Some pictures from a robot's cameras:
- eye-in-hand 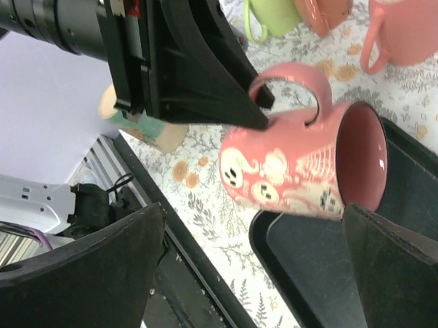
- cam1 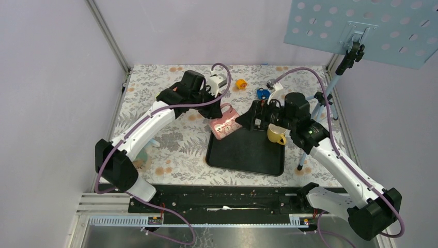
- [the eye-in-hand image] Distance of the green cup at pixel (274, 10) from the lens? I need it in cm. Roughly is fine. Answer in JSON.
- {"answer_cm": 50}
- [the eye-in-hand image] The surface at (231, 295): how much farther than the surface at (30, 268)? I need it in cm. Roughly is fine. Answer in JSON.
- {"answer_cm": 37}
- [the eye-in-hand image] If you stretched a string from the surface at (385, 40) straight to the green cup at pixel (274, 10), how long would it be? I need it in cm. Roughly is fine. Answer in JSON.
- {"answer_cm": 20}
